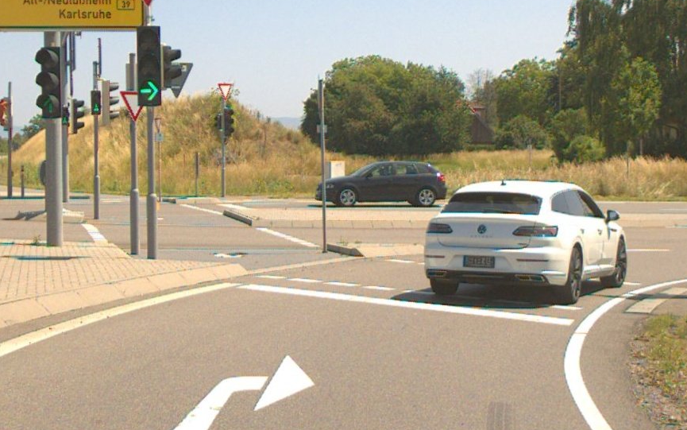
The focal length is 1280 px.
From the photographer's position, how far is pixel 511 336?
12270 mm

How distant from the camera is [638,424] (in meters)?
7.86

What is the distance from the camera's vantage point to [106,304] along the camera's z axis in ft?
45.8

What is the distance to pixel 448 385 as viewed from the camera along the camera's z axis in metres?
9.25

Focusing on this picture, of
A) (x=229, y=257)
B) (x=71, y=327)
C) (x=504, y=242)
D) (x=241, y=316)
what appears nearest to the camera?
(x=71, y=327)

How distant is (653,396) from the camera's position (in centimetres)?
918

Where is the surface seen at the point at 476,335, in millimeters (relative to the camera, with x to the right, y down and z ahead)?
(1233, 1075, 12221)

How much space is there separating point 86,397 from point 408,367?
9.23ft

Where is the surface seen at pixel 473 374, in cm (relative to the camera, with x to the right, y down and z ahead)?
(97, 113, 976)

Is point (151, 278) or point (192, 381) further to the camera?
point (151, 278)

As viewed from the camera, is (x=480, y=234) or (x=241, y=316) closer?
(x=241, y=316)

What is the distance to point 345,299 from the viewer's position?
50.3 feet

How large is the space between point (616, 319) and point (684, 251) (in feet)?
41.0

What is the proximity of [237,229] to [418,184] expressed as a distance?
1302cm

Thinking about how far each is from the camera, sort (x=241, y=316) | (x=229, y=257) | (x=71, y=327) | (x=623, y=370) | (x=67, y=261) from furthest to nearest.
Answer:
(x=229, y=257) > (x=67, y=261) > (x=241, y=316) > (x=71, y=327) > (x=623, y=370)

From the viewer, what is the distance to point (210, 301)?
14.7 m

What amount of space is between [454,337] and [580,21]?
226ft

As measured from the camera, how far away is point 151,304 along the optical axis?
1412 centimetres

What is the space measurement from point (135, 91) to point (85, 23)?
1.55 m

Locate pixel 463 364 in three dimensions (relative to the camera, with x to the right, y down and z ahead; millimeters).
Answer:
(944, 1125, 10326)

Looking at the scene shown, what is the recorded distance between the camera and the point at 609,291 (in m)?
17.5

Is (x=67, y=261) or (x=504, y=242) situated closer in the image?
(x=504, y=242)

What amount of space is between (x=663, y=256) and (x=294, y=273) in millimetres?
9012
